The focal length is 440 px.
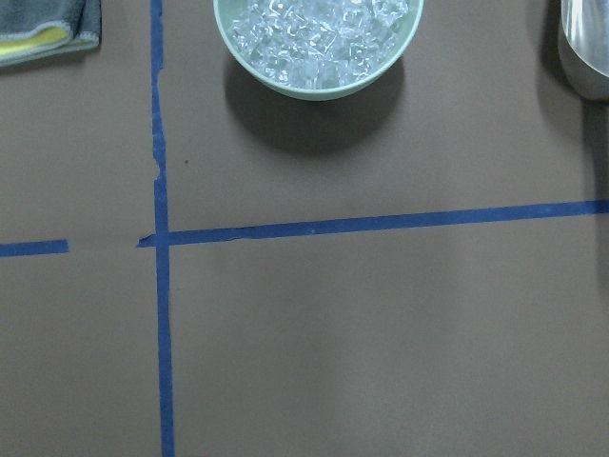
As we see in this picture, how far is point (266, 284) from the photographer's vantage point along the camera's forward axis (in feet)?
1.052

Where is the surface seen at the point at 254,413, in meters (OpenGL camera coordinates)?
(-0.036, -0.132, -0.312)

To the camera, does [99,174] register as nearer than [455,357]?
No

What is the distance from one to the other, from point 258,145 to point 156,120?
0.081m

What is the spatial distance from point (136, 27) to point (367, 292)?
0.272m

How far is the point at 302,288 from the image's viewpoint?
31.9cm

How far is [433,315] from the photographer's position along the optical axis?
313 millimetres

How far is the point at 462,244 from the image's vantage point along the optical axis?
0.317 metres

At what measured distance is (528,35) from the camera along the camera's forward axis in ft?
1.083

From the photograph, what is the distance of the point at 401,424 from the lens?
0.307 meters

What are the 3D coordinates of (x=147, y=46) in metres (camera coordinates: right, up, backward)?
(-0.123, 0.141, -0.343)

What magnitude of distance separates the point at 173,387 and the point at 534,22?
38.1 cm

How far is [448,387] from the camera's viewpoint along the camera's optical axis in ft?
1.011

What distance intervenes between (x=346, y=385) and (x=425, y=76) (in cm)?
23.4

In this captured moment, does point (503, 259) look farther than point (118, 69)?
No

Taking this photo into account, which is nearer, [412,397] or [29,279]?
[412,397]

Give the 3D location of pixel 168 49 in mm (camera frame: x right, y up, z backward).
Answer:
(-106, 138, -342)

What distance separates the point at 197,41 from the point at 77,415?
293mm

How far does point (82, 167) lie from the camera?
33.5 cm

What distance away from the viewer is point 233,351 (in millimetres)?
317

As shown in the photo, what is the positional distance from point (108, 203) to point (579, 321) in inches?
13.83
